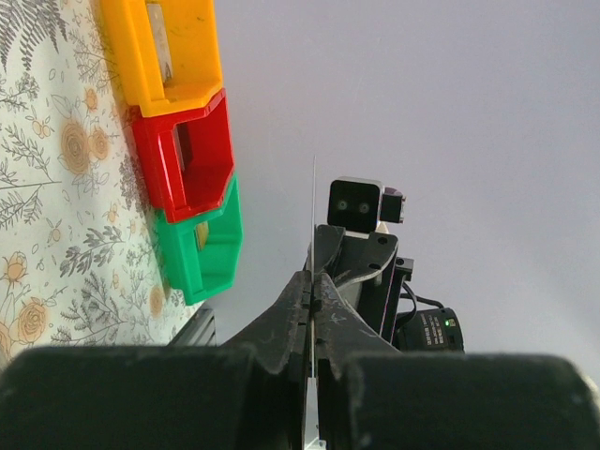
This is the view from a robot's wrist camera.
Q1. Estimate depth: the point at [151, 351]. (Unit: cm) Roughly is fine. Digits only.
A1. 3

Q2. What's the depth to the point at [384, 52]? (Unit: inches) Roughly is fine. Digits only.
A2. 28

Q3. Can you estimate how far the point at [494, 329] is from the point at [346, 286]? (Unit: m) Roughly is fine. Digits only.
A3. 0.67

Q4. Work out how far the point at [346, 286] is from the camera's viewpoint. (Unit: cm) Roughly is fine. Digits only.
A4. 23

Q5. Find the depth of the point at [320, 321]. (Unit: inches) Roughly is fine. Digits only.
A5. 4

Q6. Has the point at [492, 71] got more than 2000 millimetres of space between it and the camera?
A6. no

